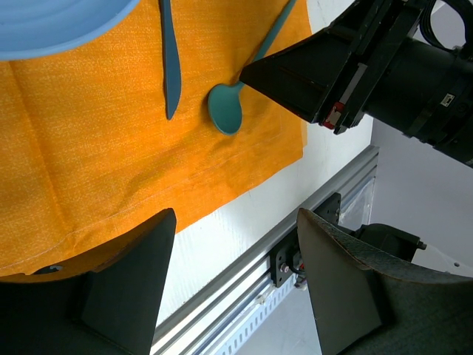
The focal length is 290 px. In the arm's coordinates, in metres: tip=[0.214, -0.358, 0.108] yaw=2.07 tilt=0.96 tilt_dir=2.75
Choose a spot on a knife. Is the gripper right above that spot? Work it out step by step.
Knife: pixel (173, 81)
Where the gripper would land: (140, 176)
Gap right in the image ≈ 0.034 m
Gap up in the image ≈ 0.065 m
Image right, in the arm's axes = (cos(yaw), sin(yaw)) = (cos(2.07), sin(2.07)) = (-0.479, 0.878)
Image up, in the arm's axes = (-sin(yaw), cos(yaw)) = (-0.878, -0.479)
Move = gap right · image right + gap up · image up = 0.034 · (-0.479, 0.878) + 0.065 · (-0.878, -0.479) = (-0.073, -0.001) m
New position = tip + move = (0.214, -0.358) + (-0.073, -0.001) = (0.141, -0.359) m
Distance to move = √((-0.073)² + (-0.001)²) = 0.073 m
Lined up (within 0.02 m)? 0.073 ≥ 0.02, so no
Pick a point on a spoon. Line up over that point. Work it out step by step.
Spoon: pixel (224, 105)
Where the gripper would land: (140, 176)
Gap right in the image ≈ 0.083 m
Gap up in the image ≈ 0.044 m
Image right, in the arm's axes = (cos(yaw), sin(yaw)) = (cos(2.07), sin(2.07)) = (-0.479, 0.878)
Image up, in the arm's axes = (-sin(yaw), cos(yaw)) = (-0.878, -0.479)
Move = gap right · image right + gap up · image up = 0.083 · (-0.479, 0.878) + 0.044 · (-0.878, -0.479) = (-0.078, 0.052) m
New position = tip + move = (0.214, -0.358) + (-0.078, 0.052) = (0.136, -0.306) m
Distance to move = √((-0.078)² + 0.052²) = 0.094 m
Lined up before moving (within 0.02 m)? 0.094 ≥ 0.02, so no
